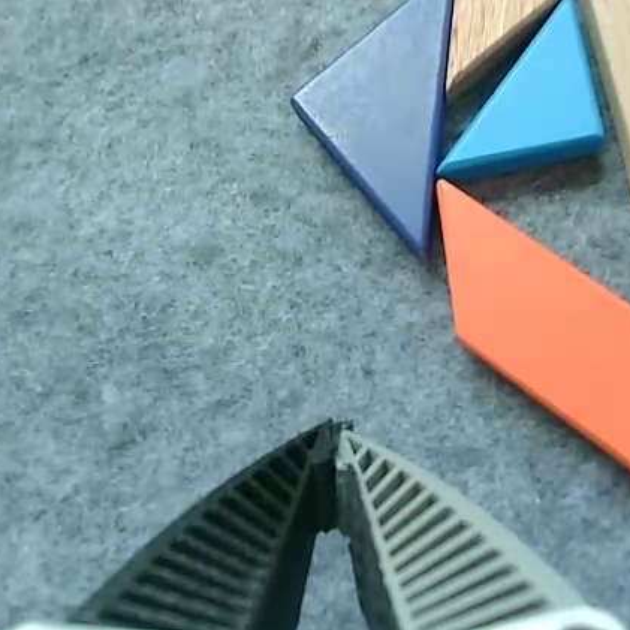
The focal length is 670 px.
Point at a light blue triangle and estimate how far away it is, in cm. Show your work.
Location: (533, 109)
Opposite edges: (501, 82), (596, 152)
Size in pixels = sqrt((596 - 501)^2 + (152 - 82)^2) = 118 px
True size ≈ 2.5 cm
Depth = focal length * true size / size in pixels = 670 * 2.5 / 118 = 14.2 cm
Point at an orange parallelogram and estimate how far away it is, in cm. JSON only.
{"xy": [554, 334], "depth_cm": 13.2}
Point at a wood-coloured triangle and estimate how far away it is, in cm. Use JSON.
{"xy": [494, 21], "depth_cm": 14.4}
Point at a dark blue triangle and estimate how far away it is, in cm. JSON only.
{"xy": [382, 118], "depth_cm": 14.5}
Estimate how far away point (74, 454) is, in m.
0.159
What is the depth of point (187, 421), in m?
0.155
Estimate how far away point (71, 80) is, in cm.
17.6
